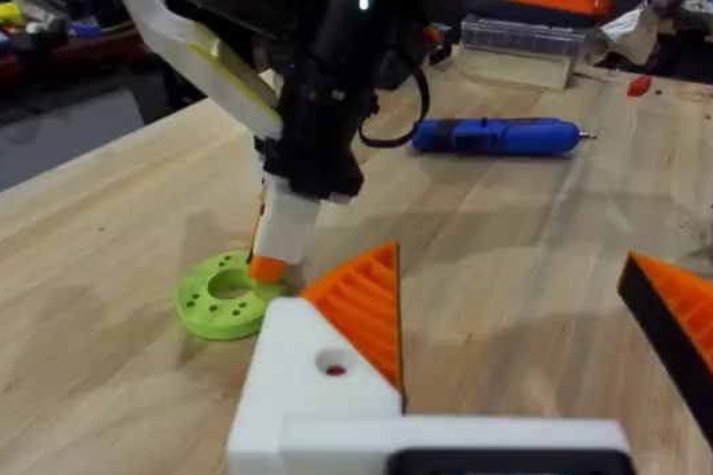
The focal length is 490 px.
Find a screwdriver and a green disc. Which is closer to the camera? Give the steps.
Screwdriver: pixel (531, 137), depth: about 59.4 cm
Green disc: pixel (223, 299), depth: about 38.4 cm
Depths: 38.4 < 59.4
Answer: green disc
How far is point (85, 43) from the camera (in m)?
1.323
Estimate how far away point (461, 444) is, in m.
0.100
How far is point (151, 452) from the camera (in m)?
0.304
